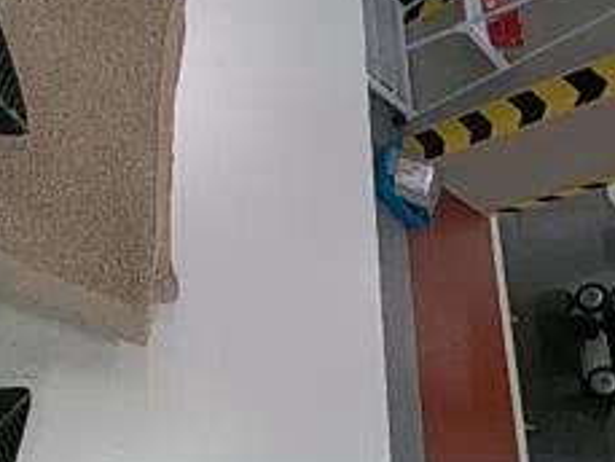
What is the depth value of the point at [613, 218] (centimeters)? 555.6 cm.
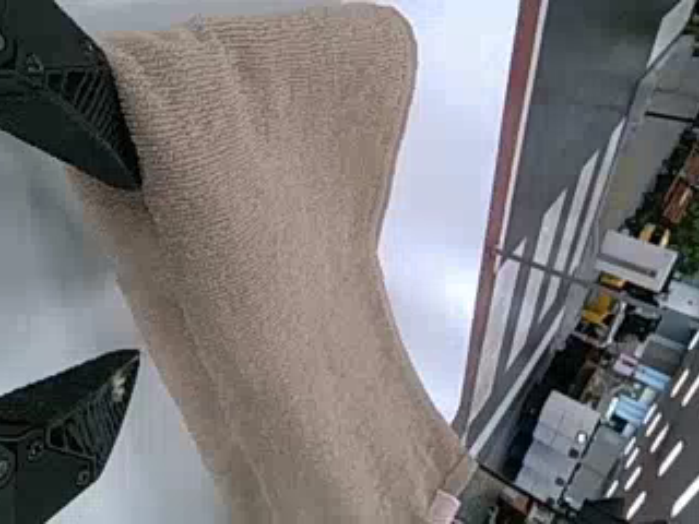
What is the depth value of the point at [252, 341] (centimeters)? 22.0 cm.
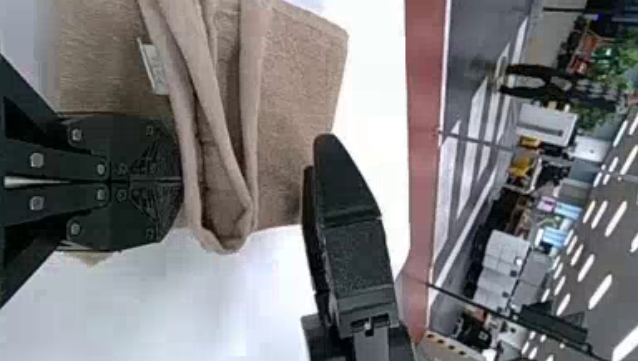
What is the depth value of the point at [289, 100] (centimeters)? 28.1 cm.
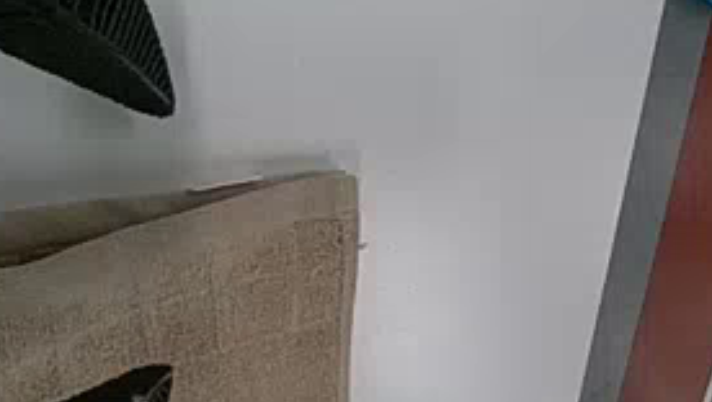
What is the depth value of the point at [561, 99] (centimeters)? 29.7 cm.
